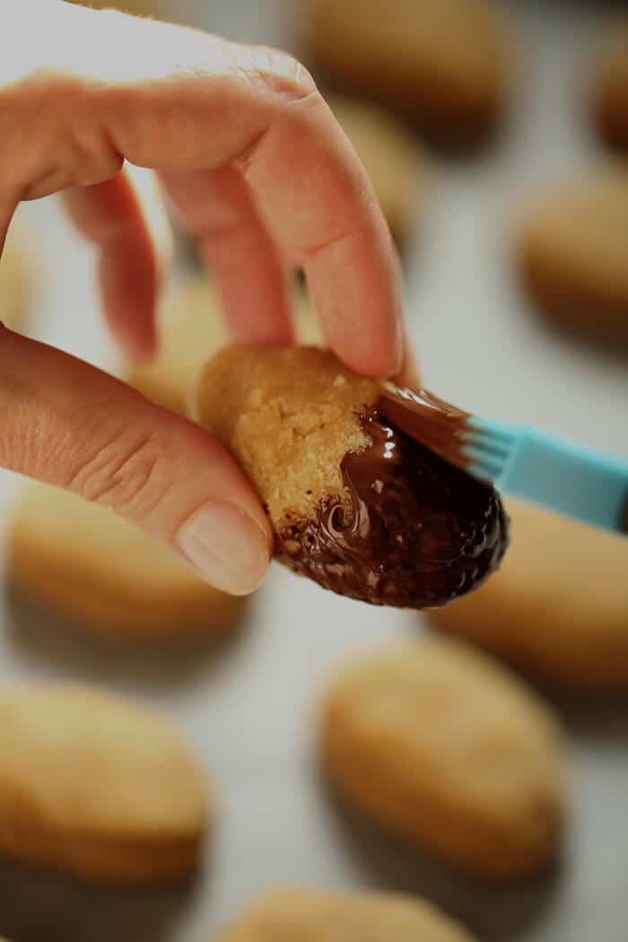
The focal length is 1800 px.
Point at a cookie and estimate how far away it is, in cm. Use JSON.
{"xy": [354, 475], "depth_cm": 27.6}
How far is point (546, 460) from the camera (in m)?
0.28
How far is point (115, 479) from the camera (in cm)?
26.8
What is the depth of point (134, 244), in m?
0.34
